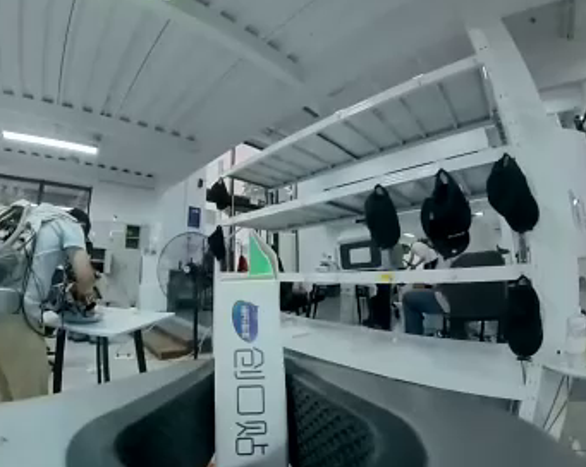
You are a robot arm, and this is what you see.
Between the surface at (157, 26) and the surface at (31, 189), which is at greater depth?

Probably the surface at (31, 189).

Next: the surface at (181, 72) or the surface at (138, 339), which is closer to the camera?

The nearer one is the surface at (138, 339).

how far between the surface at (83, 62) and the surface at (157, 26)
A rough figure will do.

Around 0.9 metres.

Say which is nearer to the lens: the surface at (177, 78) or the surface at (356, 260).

The surface at (356, 260), by the look of it.

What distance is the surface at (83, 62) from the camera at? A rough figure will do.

Looks like 1.6 metres.

